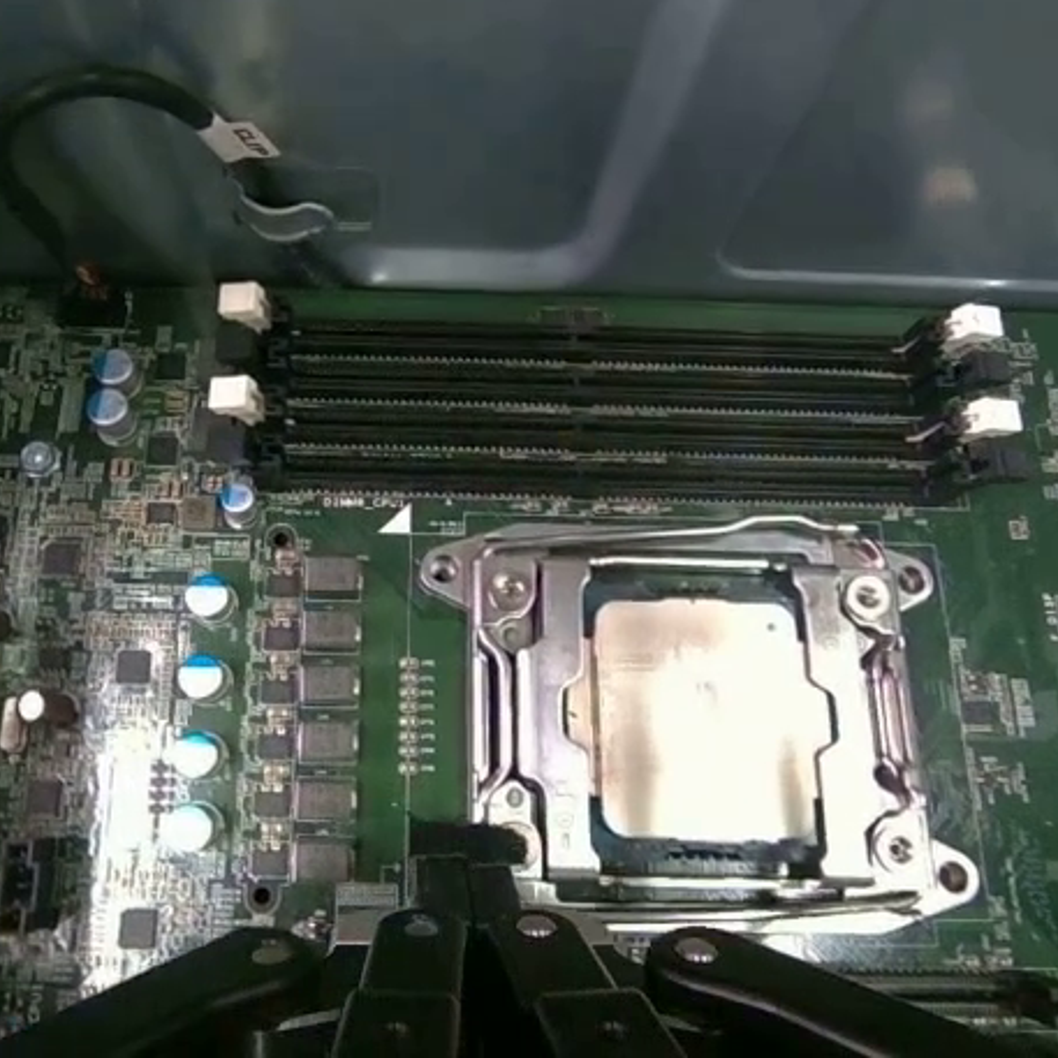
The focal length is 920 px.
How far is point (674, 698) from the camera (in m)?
0.17
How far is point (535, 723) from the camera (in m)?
0.17
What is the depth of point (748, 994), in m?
0.10
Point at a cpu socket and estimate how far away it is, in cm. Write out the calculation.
Location: (691, 716)
Opposite edges: (470, 738), (912, 722)
Size in pixels = sqrt((912 - 470)**2 + (738 - 722)**2) = 442 px
Actual size ~ 8.4 cm
Depth = focal length * actual size / size in pixels = 920 * 8.4 / 442 = 17.5 cm
